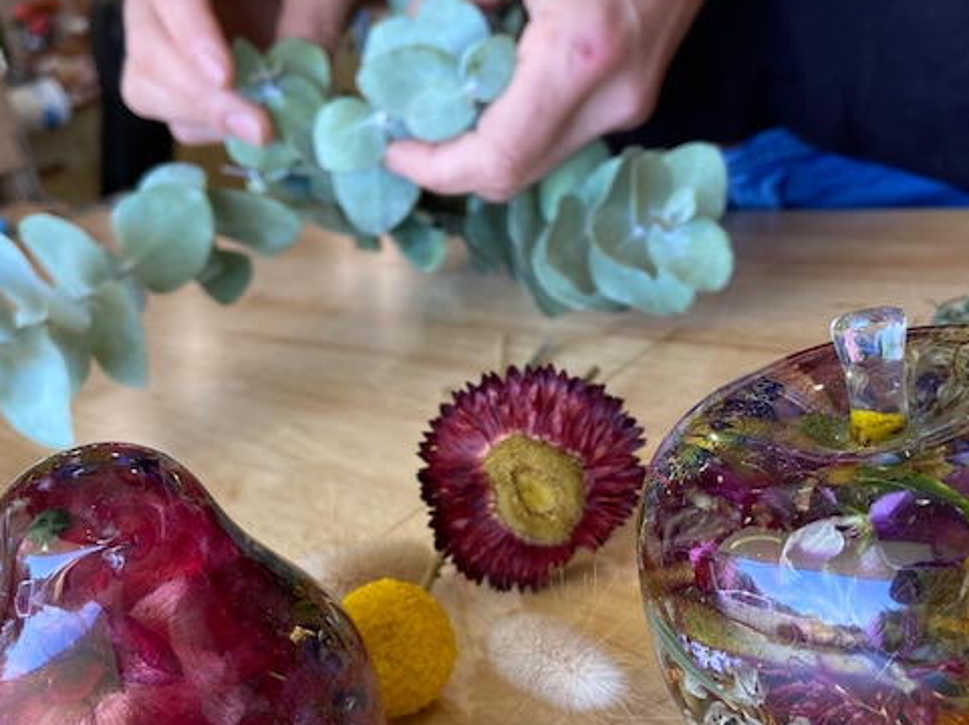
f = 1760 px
depth to the clear resin stem ... 31 centimetres.
the clear resin stem at (873, 371) to the spot at pixel (468, 433) straight line ... 13 centimetres.
the spot at pixel (726, 512) depth value ... 31 centimetres.
the spot at pixel (45, 387) to the spot at pixel (726, 512) straight line ... 29 centimetres.
the spot at pixel (468, 433) camera depth ... 41 centimetres.
closer: the spot at pixel (45, 387) or the spot at pixel (242, 707) ... The spot at pixel (242, 707).
